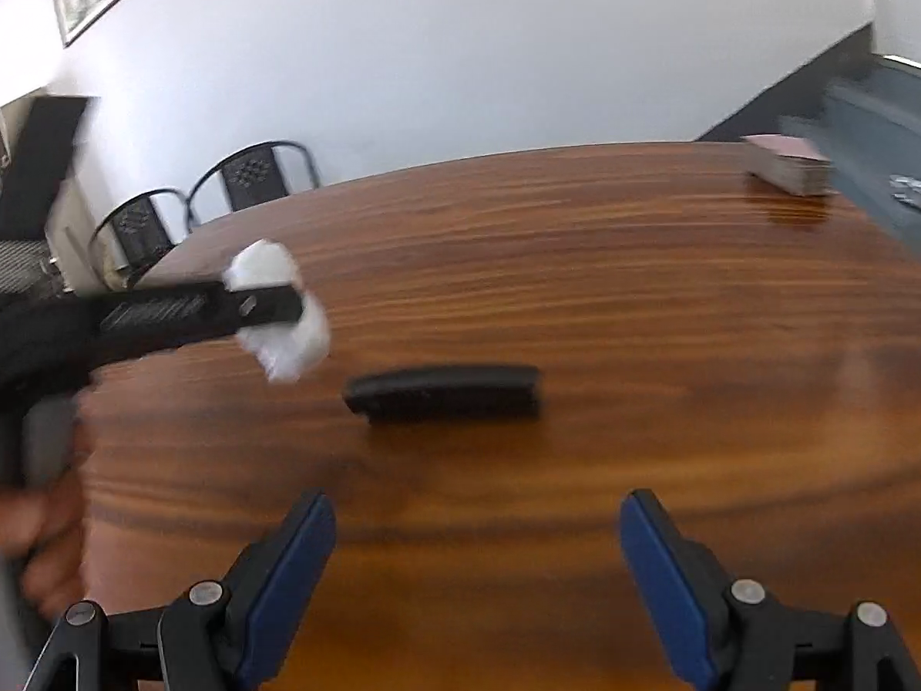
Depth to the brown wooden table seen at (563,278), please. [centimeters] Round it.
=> 34 cm.
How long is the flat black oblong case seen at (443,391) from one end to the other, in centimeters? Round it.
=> 10 cm.
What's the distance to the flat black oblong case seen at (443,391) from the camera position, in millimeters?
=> 233 mm.
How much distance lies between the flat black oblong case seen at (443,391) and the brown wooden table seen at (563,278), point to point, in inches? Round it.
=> 6 in.
